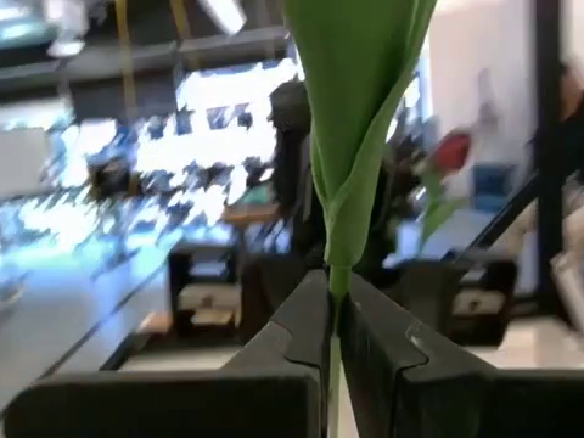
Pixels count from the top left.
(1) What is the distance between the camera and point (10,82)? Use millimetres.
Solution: 3975 millimetres from the camera.
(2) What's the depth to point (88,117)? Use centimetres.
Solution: 405.2 centimetres, roughly.
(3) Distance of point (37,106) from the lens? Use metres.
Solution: About 4.025 metres.
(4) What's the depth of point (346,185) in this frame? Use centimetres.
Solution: Close to 8.5 centimetres.
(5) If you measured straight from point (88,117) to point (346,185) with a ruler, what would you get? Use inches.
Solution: roughly 181.4 inches
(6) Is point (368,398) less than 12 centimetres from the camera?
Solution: Yes
